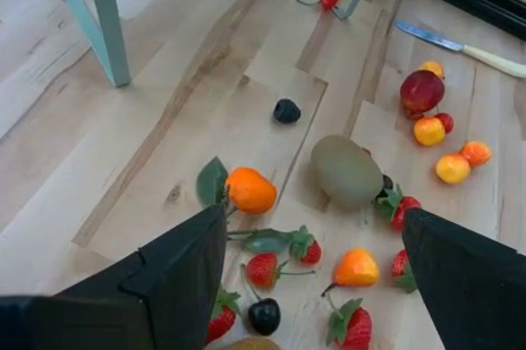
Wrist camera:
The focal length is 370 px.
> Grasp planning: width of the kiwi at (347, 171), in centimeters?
I'd say 7.2 centimeters.
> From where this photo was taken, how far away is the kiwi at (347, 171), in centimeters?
Around 31.8 centimeters.
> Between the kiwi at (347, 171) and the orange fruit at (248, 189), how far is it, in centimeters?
My estimate is 8.9 centimeters.
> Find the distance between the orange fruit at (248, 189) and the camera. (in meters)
Close to 0.286 meters.
